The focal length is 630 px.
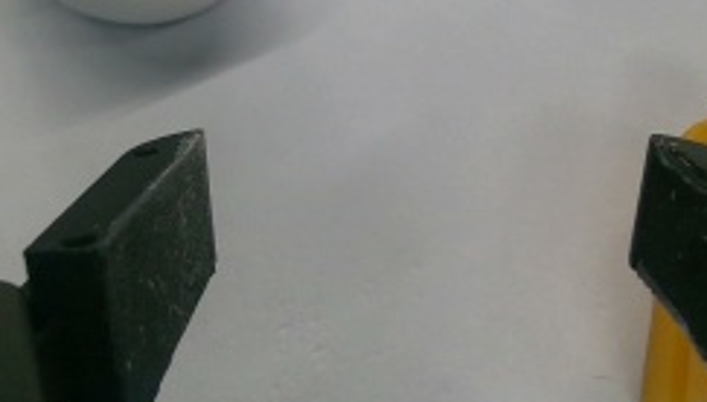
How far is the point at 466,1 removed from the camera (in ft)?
0.838

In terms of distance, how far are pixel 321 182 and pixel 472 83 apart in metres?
0.073

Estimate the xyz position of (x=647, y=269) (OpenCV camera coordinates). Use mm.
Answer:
(48, 11, 100)

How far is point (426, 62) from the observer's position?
240 mm

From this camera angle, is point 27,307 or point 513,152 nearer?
point 27,307

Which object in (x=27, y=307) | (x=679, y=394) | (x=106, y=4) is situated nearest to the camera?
(x=27, y=307)

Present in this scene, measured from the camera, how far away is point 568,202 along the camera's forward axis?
8.67 inches

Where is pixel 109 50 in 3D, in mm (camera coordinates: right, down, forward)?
(-87, -54, 229)

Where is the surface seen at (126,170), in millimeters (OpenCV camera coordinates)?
(-33, -4, 94)

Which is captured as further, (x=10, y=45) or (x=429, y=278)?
(x=10, y=45)

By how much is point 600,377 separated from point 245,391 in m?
0.109

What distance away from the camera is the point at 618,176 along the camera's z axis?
227 mm

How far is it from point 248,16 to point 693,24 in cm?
18.8

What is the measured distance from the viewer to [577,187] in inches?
8.79

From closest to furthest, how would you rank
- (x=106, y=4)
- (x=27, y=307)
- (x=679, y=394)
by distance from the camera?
(x=27, y=307)
(x=679, y=394)
(x=106, y=4)

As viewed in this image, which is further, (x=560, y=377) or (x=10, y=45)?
(x=10, y=45)

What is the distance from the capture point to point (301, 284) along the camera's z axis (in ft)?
0.651

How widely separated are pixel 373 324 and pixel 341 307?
1.1 centimetres

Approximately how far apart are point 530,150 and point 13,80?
0.603 feet

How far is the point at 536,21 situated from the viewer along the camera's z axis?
25.5 centimetres

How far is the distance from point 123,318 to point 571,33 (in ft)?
0.747

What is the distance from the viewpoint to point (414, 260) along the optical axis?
0.673 ft

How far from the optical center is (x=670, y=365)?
0.184 m
